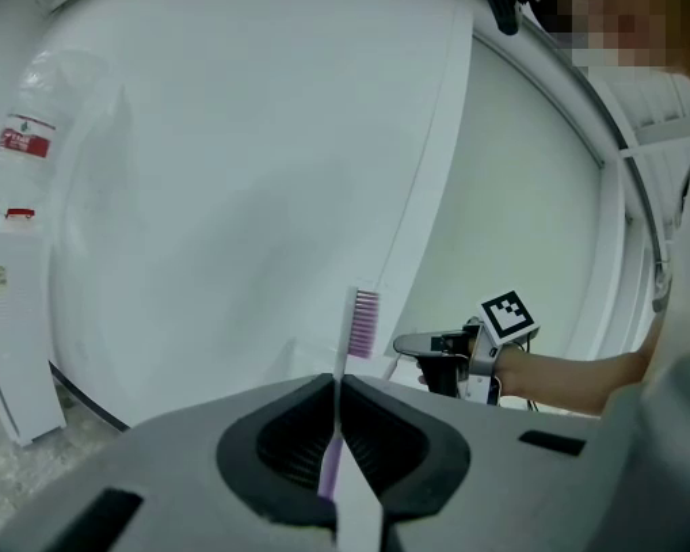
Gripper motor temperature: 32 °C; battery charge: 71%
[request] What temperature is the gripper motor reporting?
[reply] The gripper motor is reporting 32 °C.
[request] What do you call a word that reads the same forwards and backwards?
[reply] A word that reads the same in both directions is called a palindrome.
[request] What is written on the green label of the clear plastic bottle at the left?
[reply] The label is red and white, not green.
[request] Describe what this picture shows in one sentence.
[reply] A gripper holds a toothbrush in front of a large white surface, while a person's arm with a second device bearing a black-and-white square marker is visible on the right.
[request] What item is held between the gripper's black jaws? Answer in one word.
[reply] Toothbrush
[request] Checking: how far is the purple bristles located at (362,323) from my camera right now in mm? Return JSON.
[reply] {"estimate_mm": 99}
